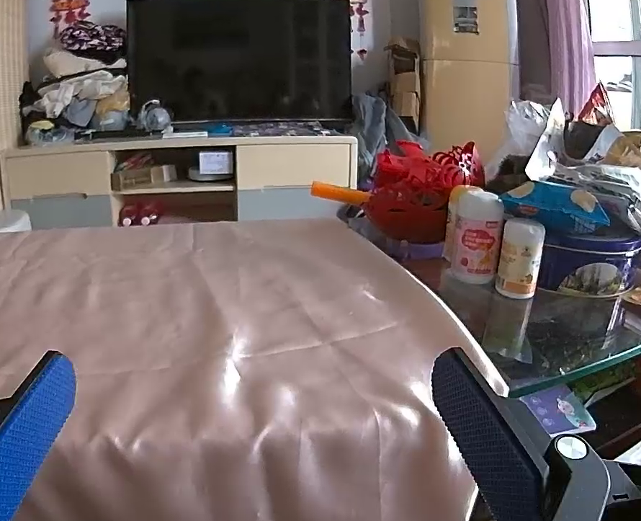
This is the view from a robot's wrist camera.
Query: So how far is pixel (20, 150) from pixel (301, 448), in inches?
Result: ~69.3 in
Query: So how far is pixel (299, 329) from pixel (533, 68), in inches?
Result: ~79.3 in
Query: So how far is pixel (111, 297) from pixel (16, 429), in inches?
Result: ~15.7 in
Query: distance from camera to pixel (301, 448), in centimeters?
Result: ~27.2 cm
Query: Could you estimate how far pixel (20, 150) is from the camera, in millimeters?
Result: ~1448 mm
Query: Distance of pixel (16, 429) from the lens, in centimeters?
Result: ~7.5 cm
